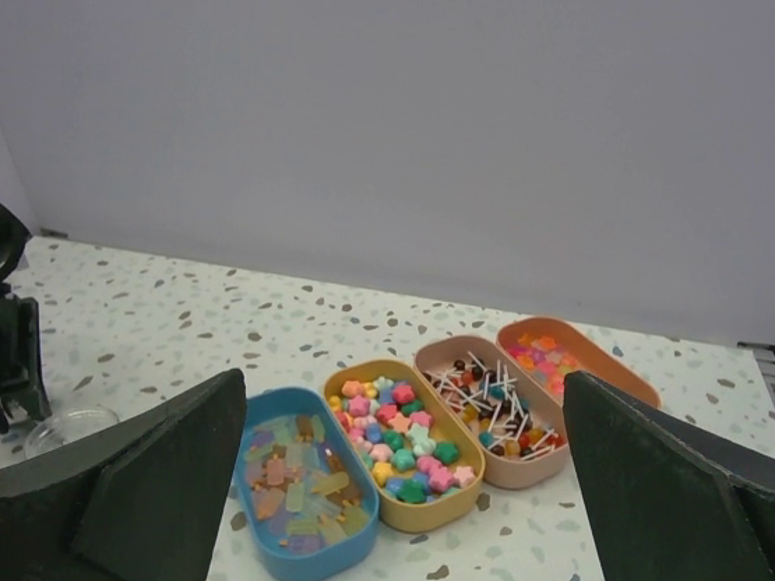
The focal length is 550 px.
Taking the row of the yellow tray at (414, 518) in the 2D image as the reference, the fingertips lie above it.
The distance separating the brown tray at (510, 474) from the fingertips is 0.371m.
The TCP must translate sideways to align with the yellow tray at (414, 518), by 0.006m to the right.
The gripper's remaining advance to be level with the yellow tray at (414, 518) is 0.080m.
